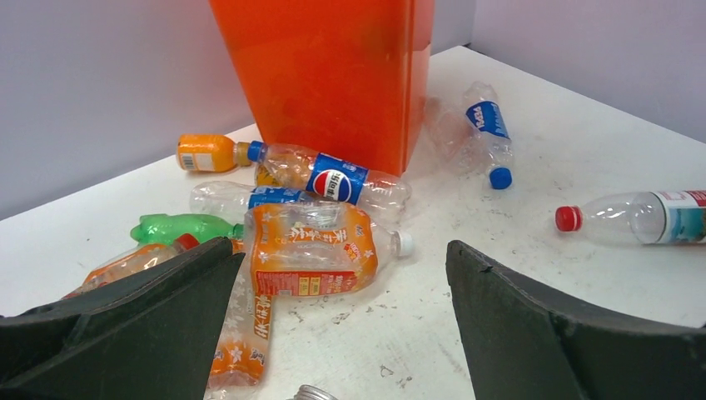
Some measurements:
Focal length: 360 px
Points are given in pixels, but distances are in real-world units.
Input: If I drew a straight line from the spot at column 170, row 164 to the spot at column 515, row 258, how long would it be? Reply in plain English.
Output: The spot at column 170, row 164 and the spot at column 515, row 258 sit about 60.0 centimeters from each other.
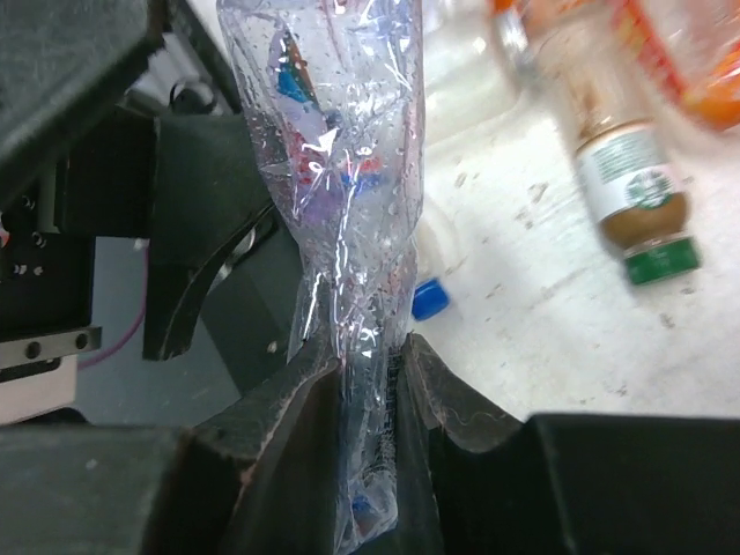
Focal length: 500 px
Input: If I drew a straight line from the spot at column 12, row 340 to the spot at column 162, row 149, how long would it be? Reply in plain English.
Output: The spot at column 12, row 340 and the spot at column 162, row 149 sit about 8.8 centimeters from each other.
